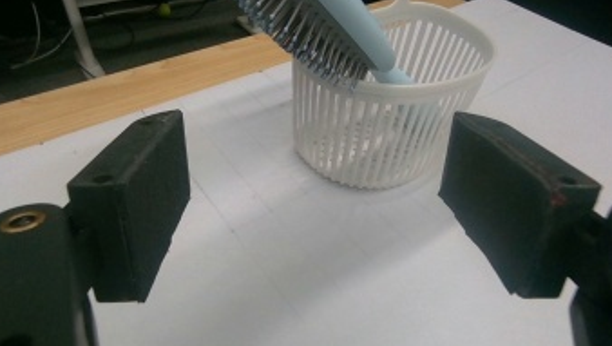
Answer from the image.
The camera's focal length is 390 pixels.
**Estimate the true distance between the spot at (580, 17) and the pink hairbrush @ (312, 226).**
I can't spot any pink hairbrush.

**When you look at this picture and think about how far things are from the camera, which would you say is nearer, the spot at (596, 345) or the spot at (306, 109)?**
the spot at (596, 345)

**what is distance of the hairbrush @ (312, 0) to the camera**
about 17.4 centimeters

